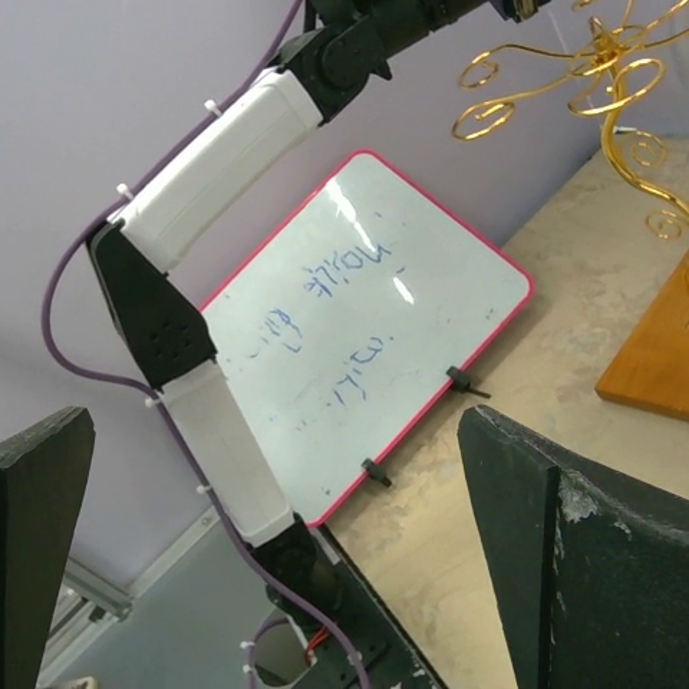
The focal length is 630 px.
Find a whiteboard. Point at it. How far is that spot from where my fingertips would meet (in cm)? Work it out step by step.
Where the fingertips would meet: at (274, 418), depth ~ 15.0 cm
Whiteboard: at (373, 294), depth ~ 78.6 cm
Forward = object depth - fingertip depth = 78.6 - 15.0 = 63.6 cm
Right of the fingertips ~ 11.8 cm
Down from the fingertips ~ -9.0 cm
Total distance = sqrt(forward**2 + right**2 + down**2) = sqrt(63.6**2 + 11.8**2 + (-9.0)**2) = 65.3 cm
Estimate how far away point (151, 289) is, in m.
0.468
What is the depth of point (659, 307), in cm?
64.6
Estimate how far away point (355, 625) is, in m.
0.632
